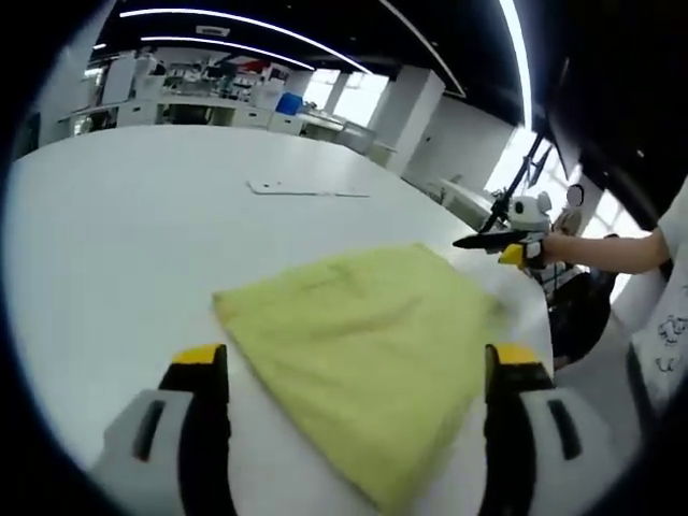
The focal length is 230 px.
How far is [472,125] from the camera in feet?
12.854

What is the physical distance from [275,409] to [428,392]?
0.129 meters

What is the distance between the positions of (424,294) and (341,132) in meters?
2.764

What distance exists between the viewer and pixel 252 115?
174.2 cm

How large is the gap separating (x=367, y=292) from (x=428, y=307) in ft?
0.279

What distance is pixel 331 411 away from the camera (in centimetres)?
12.6

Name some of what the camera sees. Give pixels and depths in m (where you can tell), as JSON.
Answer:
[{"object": "yellow-green garment", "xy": [371, 360], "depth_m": 0.176}, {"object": "white table", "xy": [129, 247]}]

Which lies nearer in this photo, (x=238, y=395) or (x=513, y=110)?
(x=238, y=395)

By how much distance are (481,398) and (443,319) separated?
4.45 inches

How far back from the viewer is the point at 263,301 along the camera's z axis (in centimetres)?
18.3

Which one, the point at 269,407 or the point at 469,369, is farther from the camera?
the point at 469,369

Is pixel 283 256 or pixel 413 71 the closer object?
pixel 283 256

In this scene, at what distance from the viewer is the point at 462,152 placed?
4.227 metres

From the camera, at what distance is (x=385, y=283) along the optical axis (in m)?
0.277

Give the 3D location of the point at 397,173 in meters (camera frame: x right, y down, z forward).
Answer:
(0.921, -1.685, 4.574)

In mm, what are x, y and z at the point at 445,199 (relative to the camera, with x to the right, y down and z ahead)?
(1099, -639, 2516)

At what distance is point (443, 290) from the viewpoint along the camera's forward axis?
0.317m

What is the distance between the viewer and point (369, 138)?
100.22 inches
